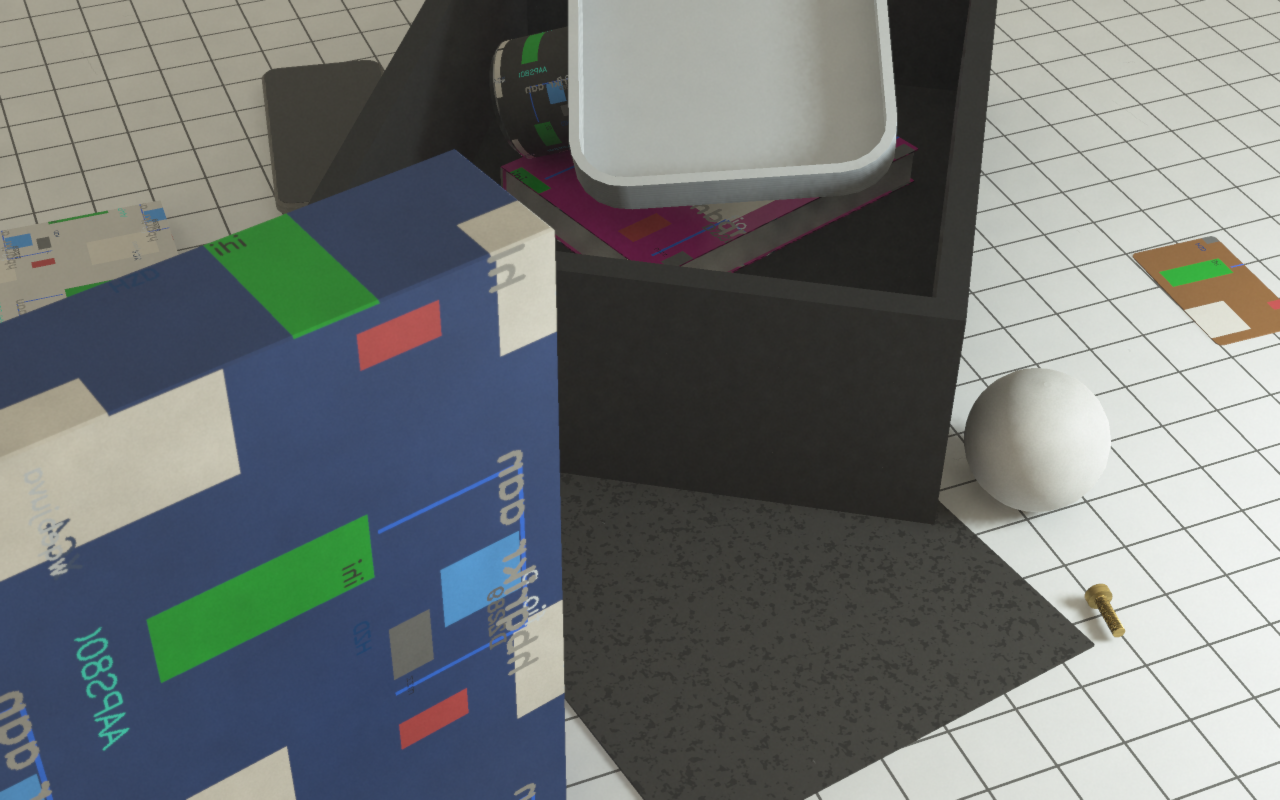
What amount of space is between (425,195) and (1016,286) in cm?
52.3

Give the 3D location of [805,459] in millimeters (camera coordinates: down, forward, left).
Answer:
(27, 866, -76)

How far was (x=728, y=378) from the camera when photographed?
84.4 centimetres

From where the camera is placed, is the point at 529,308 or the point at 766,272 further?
the point at 766,272

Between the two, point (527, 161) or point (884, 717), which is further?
point (527, 161)

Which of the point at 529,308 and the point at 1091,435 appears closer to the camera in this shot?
the point at 529,308

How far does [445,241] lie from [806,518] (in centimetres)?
36.5

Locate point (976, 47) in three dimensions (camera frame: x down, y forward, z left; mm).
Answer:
(-182, 975, -174)

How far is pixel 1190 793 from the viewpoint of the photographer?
762 mm

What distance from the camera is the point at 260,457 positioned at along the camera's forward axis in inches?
21.13

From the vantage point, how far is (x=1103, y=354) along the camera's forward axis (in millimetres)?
977

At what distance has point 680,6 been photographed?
3.235 ft

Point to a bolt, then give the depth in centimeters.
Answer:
[1102,603], 83.1 centimeters

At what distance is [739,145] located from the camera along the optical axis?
0.95 metres

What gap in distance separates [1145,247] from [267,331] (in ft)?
2.15

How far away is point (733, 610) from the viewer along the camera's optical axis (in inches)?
32.83

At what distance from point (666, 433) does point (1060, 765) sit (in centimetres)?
23.1

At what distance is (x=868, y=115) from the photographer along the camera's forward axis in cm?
94.8
